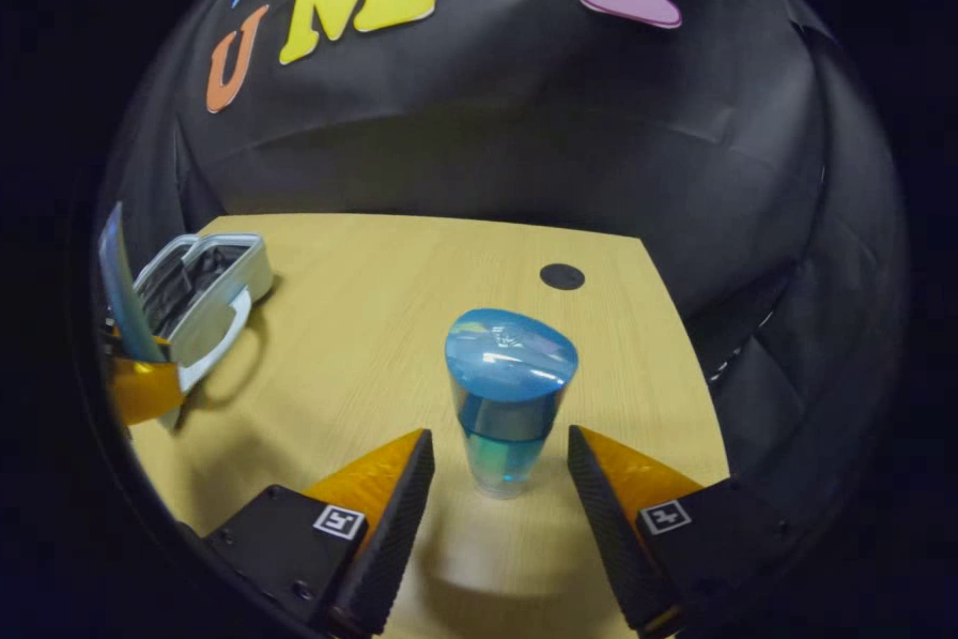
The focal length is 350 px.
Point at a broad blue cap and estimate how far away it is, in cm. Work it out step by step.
Pixel: (511, 358)
Edges: (445, 340), (572, 376)
Size in pixels = sqrt((572 - 445)**2 + (376 - 340)**2) = 132 px
Real size ~ 3.9 cm
Depth = focal length * real size / size in pixels = 350 * 3.9 / 132 = 10.3 cm
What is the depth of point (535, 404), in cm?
9.5
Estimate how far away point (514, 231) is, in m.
0.534
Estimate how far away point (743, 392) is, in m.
0.720
